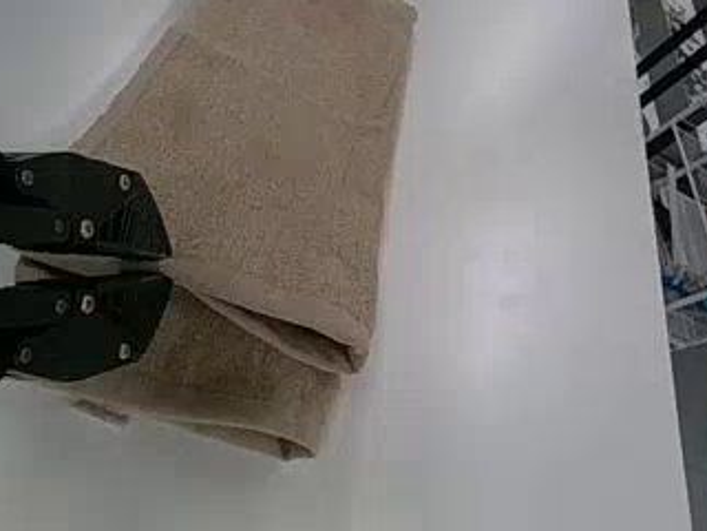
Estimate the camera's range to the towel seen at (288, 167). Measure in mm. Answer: About 330 millimetres
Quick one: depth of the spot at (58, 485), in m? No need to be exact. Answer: About 0.21 metres
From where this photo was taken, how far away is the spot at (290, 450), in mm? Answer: About 258 millimetres
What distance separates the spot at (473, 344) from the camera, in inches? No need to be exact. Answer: About 14 inches
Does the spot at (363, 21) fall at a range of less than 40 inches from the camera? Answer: Yes
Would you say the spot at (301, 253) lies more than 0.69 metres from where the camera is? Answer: No
